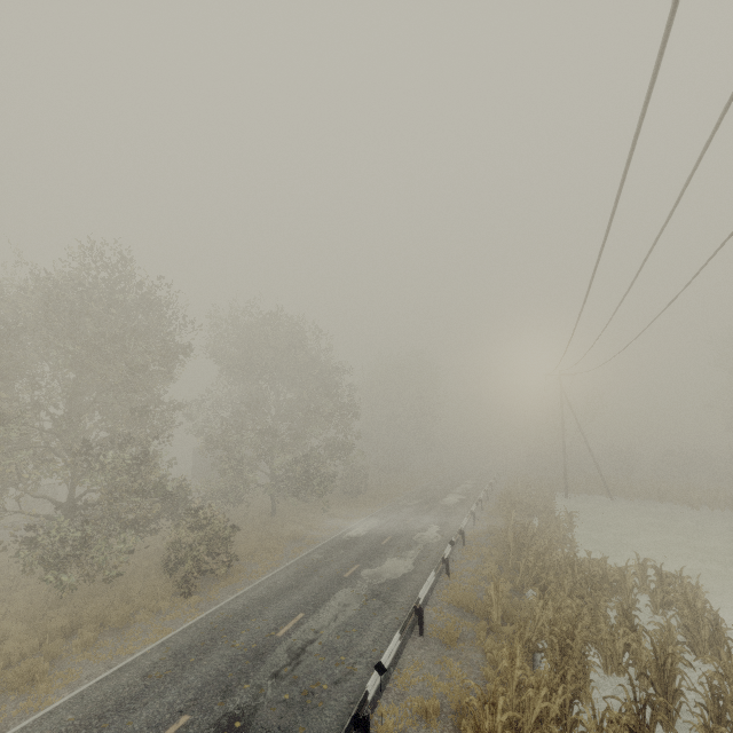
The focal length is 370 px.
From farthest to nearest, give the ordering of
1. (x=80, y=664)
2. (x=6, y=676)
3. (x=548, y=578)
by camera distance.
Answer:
(x=548, y=578)
(x=80, y=664)
(x=6, y=676)

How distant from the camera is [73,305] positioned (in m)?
16.0

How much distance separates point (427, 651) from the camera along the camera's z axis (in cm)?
1117

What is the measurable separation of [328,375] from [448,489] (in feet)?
65.8

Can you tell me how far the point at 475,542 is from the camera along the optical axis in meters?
21.8

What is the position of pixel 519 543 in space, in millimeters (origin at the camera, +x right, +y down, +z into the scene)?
(8142, 9422, 19516)

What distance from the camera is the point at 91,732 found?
8.09 metres

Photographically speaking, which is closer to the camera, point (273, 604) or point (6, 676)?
point (6, 676)

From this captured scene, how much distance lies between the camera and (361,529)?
24.4m

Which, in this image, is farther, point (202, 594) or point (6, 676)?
point (202, 594)

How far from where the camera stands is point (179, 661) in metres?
10.6

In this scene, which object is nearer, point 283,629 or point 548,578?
point 283,629

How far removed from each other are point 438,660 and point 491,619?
128 inches

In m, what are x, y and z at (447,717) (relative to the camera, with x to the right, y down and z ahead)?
(1.89, 8.22, 8.59)

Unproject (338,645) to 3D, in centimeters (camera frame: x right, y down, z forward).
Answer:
(-86, 851, 1118)

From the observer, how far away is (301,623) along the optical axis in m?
12.4

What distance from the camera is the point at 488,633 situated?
39.5 ft

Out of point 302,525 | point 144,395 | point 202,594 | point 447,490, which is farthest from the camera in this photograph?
point 447,490

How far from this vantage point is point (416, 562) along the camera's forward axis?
18.0m

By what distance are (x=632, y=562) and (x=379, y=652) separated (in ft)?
53.9

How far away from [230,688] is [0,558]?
20.2 m
